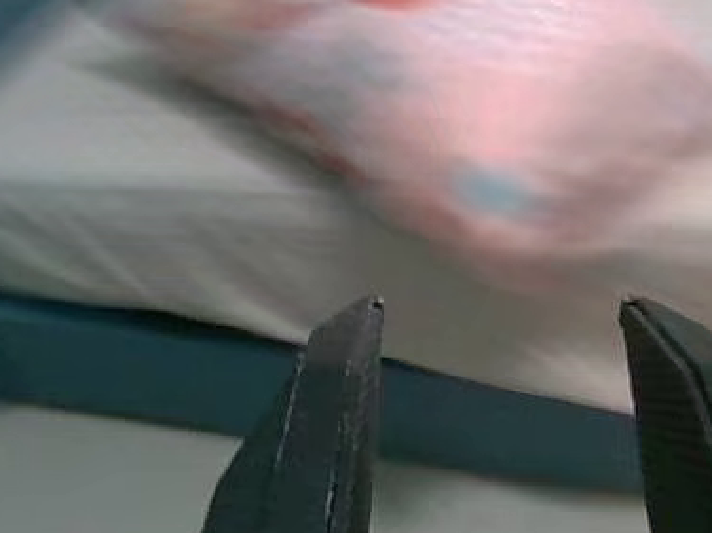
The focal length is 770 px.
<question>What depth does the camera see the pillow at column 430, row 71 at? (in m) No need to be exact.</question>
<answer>0.59 m</answer>
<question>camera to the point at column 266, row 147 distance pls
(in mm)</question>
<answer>808 mm</answer>
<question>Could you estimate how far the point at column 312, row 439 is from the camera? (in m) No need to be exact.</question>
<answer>0.08 m</answer>
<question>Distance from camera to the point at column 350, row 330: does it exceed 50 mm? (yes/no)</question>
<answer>yes</answer>
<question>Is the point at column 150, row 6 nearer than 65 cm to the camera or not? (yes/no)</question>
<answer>no</answer>
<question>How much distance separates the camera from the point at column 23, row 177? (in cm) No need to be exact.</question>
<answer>86 cm</answer>
